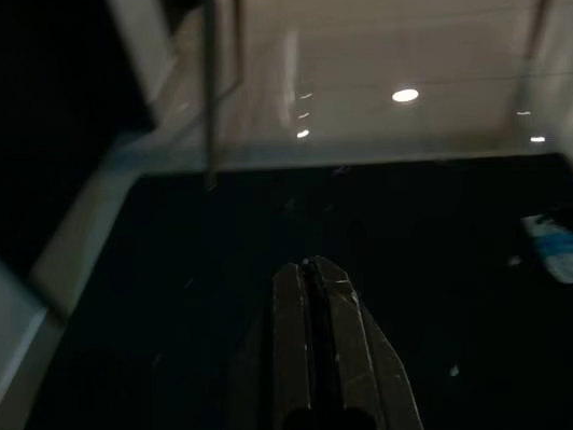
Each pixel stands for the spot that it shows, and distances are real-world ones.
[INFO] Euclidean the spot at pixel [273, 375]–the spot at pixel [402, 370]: 2.2 cm
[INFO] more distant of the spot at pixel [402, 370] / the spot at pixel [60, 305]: the spot at pixel [60, 305]
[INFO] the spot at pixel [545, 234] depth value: 100.8 cm
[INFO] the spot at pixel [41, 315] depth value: 91.1 cm
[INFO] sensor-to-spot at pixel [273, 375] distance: 7.2 cm
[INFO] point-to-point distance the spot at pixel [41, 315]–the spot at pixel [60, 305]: 11.4 cm
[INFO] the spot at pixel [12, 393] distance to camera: 82.8 cm
